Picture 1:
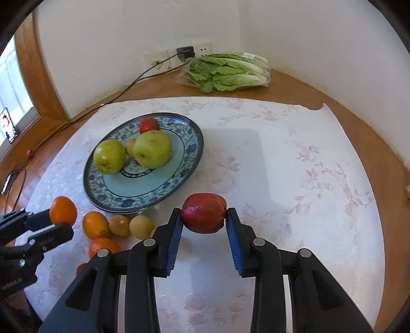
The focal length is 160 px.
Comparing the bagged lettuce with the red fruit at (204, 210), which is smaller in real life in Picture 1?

the red fruit

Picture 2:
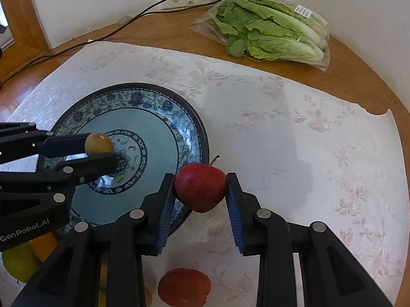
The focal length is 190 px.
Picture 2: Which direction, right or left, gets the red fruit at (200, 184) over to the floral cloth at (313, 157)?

right

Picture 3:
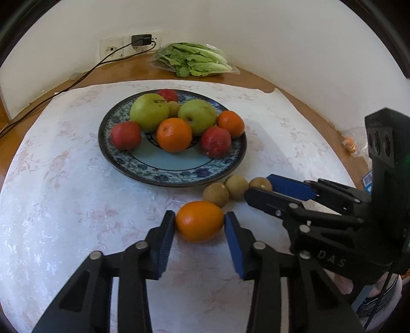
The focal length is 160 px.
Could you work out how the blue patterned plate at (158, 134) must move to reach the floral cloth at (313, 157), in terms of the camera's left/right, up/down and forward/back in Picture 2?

right 0.15 meters, down 0.02 meters, back 0.01 meters

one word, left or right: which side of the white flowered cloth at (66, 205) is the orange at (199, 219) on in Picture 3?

right

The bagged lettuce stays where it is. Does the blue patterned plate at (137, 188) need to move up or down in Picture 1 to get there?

up

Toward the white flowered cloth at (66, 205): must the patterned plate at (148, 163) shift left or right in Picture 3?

left

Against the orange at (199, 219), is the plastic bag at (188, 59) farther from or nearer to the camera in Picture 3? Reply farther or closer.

farther

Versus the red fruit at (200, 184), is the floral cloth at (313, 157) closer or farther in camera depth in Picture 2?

farther

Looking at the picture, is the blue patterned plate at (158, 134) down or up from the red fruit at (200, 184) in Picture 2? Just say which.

up

